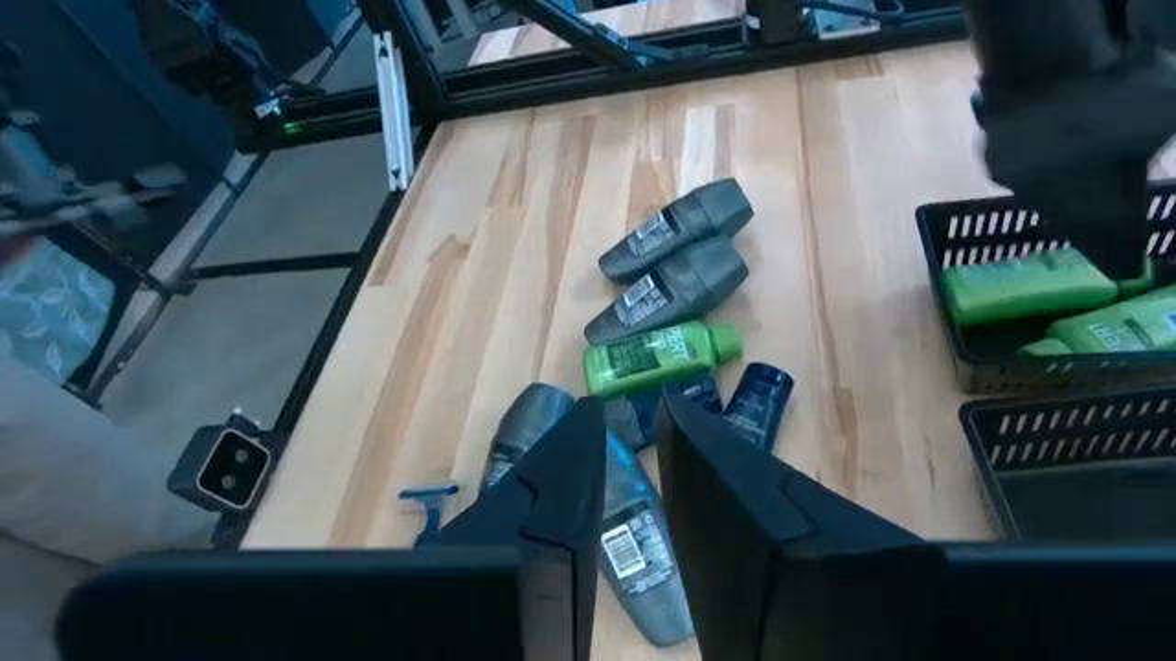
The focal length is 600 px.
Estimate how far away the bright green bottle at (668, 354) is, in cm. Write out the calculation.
Real span ~ 9.6 cm
Opposite edges: (585, 376), (739, 337)
Apparent span = sqrt((739 - 585)**2 + (376 - 337)**2) = 159 px
Depth = focal length * real span / apparent span = 600 * 9.6 / 159 = 36.2 cm
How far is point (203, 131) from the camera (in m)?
2.37
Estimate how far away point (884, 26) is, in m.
0.52
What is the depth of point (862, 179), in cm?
44.6
